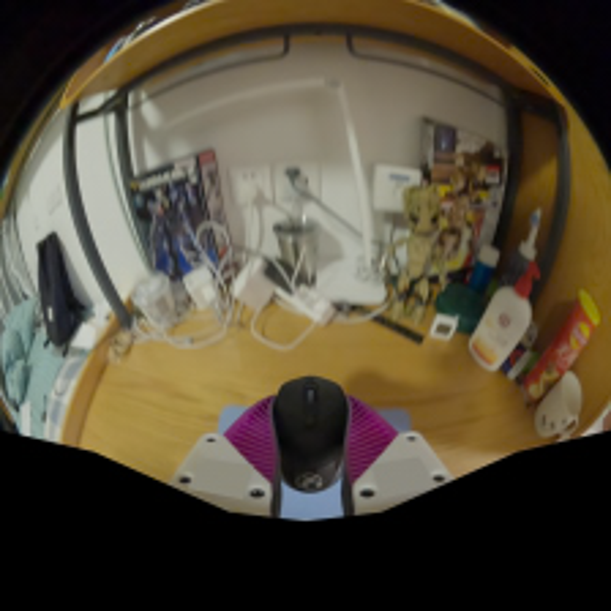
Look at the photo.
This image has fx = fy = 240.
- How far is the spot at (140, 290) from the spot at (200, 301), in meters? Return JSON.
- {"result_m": 0.136}
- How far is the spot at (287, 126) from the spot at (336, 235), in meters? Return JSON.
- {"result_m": 0.261}
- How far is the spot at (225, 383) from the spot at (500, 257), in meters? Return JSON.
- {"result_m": 0.627}
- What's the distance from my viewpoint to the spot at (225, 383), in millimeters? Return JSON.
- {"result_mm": 343}
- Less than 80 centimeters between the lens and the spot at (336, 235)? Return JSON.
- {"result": true}
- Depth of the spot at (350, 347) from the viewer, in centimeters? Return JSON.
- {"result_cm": 38.3}
